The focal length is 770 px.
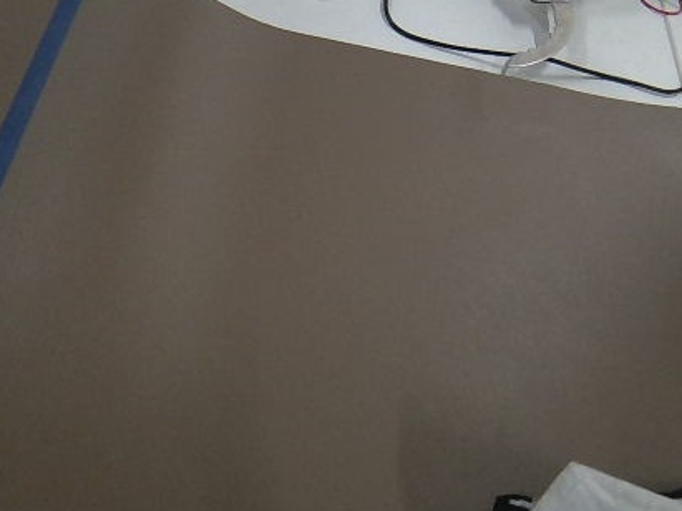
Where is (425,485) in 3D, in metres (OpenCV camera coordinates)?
(0.029, 0.079, 0.262)

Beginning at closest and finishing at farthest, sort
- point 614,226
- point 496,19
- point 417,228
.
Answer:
point 417,228
point 614,226
point 496,19

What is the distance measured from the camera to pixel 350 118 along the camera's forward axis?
361mm

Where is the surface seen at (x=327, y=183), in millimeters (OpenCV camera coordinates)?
(-6, -31, 335)

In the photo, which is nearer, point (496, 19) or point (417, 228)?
point (417, 228)

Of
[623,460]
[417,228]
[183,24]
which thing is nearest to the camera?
[623,460]

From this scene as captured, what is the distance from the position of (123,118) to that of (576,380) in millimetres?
216

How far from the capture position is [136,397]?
0.261 meters

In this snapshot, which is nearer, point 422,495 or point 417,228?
point 422,495

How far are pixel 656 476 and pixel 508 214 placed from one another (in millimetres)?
126

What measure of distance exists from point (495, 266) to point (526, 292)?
17 millimetres

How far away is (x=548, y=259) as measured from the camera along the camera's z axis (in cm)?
33.4

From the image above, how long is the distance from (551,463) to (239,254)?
141 mm

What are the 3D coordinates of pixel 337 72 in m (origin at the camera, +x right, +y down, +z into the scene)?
(-0.002, -0.088, 0.378)

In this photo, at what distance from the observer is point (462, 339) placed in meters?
0.301

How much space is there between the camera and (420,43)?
576 mm

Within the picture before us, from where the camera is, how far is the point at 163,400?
26.2cm

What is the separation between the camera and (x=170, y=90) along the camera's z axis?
349mm

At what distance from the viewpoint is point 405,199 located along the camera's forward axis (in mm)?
338

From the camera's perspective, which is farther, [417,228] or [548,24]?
[548,24]

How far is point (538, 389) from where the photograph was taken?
29.4 centimetres

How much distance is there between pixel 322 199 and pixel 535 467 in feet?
0.452

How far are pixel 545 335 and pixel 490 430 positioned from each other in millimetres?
52
